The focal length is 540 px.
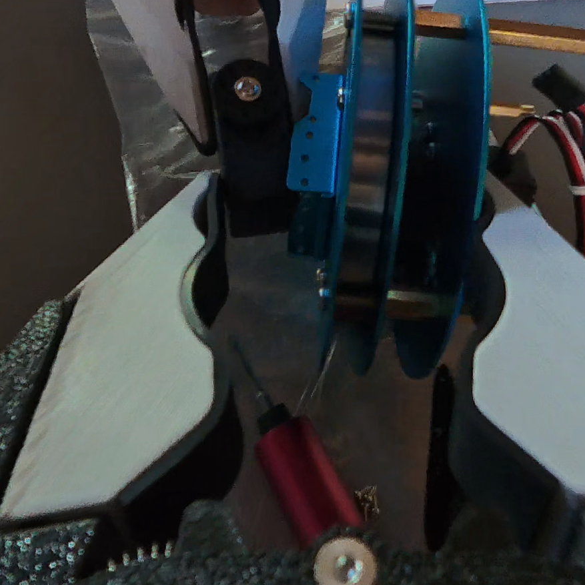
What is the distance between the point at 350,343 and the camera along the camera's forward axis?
0.145 metres

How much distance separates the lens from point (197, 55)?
0.150 metres

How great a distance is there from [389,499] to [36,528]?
137mm

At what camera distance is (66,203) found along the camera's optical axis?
0.765ft

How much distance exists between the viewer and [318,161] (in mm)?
131

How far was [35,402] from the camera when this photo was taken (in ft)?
0.261

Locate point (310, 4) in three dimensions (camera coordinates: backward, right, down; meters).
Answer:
(-0.151, 0.006, -0.087)

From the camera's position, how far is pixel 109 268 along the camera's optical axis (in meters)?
0.102

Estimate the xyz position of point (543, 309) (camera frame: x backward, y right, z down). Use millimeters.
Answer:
(-84, 42, 2)

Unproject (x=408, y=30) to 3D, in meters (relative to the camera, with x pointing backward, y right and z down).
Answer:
(-0.102, 0.024, -0.054)

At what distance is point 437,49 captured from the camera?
0.118 meters

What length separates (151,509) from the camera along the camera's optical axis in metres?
0.071

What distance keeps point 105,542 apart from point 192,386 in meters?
0.021

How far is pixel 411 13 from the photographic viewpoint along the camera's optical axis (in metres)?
0.104
